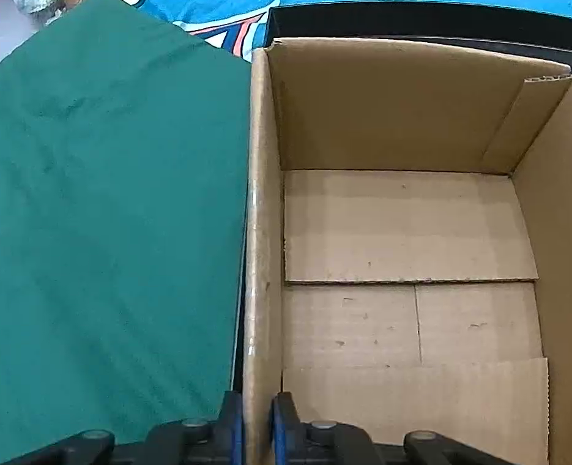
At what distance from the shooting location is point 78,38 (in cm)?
37.9

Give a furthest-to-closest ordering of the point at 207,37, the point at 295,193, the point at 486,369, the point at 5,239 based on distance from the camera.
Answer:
1. the point at 207,37
2. the point at 5,239
3. the point at 295,193
4. the point at 486,369

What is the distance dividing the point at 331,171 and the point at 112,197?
0.478 ft

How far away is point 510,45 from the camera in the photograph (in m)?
0.300

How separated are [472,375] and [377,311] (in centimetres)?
5.7

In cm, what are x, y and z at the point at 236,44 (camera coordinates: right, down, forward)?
(-3.7, -14.8, 33.7)

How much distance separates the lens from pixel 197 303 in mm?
249

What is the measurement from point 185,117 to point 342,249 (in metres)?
0.155

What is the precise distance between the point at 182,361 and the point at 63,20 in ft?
1.243

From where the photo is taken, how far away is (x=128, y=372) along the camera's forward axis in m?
0.236

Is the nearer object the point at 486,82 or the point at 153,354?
the point at 486,82

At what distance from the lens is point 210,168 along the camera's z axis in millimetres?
288

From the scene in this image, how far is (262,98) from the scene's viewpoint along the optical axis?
168mm

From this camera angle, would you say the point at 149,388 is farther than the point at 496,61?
Yes

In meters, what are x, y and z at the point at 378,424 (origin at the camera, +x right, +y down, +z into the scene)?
(0.044, 0.087, 0.193)

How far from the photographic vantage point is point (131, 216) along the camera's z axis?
28.1cm

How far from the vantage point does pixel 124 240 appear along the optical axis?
27.4 centimetres

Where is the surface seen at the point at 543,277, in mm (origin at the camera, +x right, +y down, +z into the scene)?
(133, 19, 207)

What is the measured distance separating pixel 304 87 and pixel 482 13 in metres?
0.187

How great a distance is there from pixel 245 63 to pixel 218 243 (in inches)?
5.82

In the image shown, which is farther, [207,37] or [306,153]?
[207,37]

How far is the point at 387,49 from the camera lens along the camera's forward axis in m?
0.177

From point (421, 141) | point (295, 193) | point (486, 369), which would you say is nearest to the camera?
point (486, 369)
